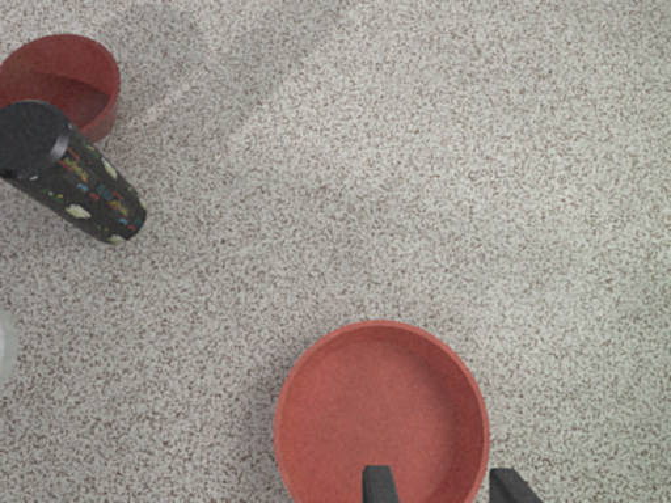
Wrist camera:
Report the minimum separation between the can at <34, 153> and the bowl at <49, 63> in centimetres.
2.7 cm.
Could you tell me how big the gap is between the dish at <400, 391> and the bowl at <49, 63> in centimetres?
24.6 cm.
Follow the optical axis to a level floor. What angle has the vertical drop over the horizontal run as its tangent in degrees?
74 deg.
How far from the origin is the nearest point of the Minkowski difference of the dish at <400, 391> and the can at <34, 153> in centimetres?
17.5 cm.
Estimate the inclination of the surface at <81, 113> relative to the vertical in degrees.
90 deg.
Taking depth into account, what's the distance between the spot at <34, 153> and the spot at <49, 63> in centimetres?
19.2 cm.
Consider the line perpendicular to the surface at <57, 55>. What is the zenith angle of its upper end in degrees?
64 deg.
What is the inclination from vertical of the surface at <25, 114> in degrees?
90 deg.
